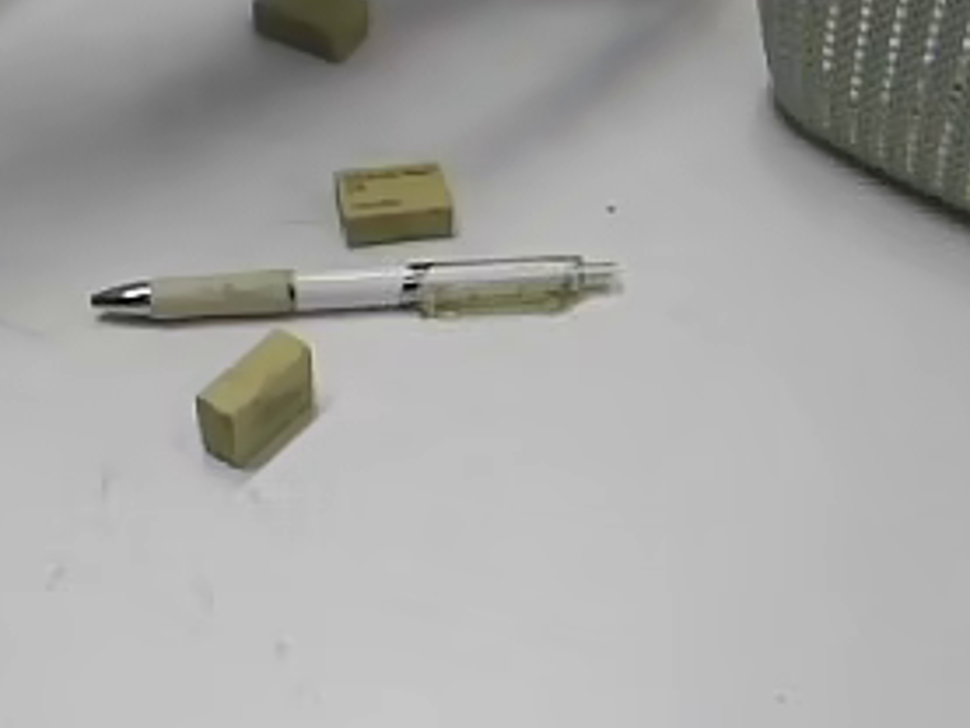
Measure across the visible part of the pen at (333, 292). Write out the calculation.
Real span ≈ 14.6 cm
Opposite edges: (92, 303), (617, 280)
Span in pixels = √((617 − 92)² + (303 − 280)²) = 526 px
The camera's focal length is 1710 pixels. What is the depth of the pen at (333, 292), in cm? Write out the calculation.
Depth = focal length × real span / span in pixels = 1710 × 14.6 / 526 = 47.5 cm
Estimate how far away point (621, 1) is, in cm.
58.4
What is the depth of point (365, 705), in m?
0.40
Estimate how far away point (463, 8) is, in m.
0.57
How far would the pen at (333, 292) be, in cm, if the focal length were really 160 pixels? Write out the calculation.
Depth = focal length × real span / span in pixels = 160 × 14.6 / 526 = 4.4 cm
